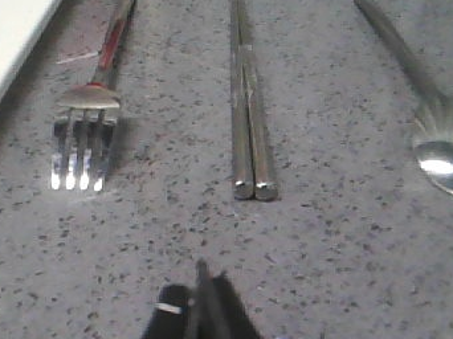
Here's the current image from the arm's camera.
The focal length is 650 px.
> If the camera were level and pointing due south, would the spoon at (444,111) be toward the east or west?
West.
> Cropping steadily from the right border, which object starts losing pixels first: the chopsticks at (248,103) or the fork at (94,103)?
The chopsticks.
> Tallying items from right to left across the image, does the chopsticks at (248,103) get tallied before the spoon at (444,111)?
No.
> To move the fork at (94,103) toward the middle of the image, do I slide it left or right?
Right.
